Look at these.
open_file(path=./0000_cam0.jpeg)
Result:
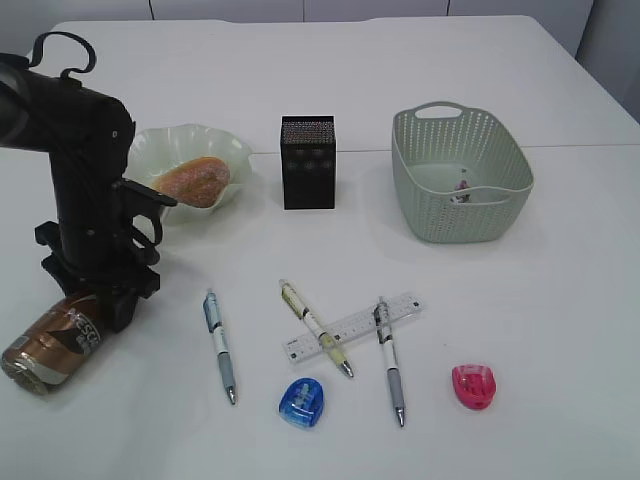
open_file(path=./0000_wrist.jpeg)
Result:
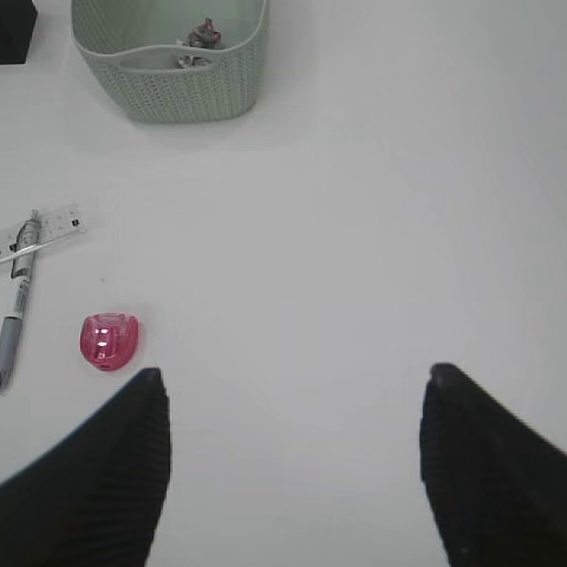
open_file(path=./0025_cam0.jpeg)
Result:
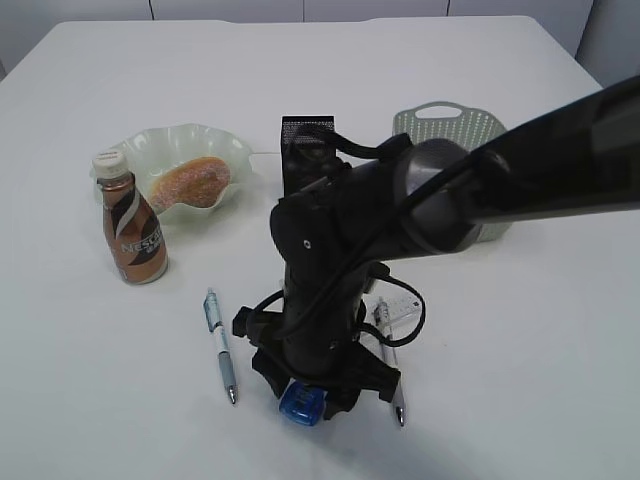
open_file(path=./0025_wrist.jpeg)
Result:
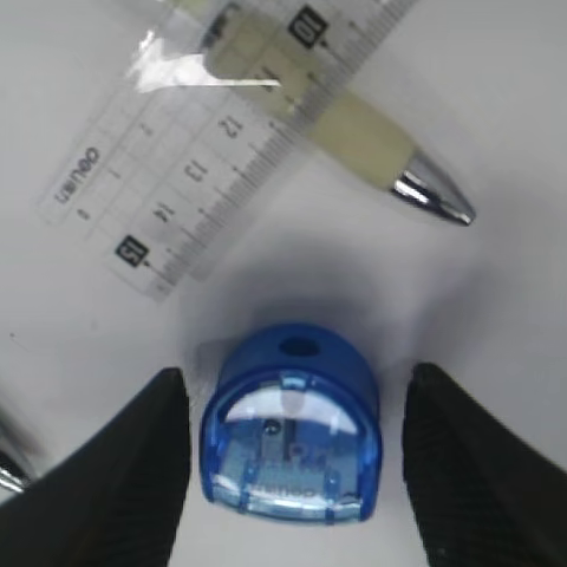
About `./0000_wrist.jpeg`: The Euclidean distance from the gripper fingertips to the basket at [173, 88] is 39.3 cm.
